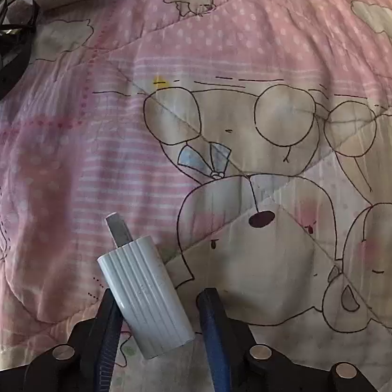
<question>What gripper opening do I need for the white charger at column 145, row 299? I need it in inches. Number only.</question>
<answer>0.9</answer>
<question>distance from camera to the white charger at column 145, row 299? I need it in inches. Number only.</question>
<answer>4.2</answer>
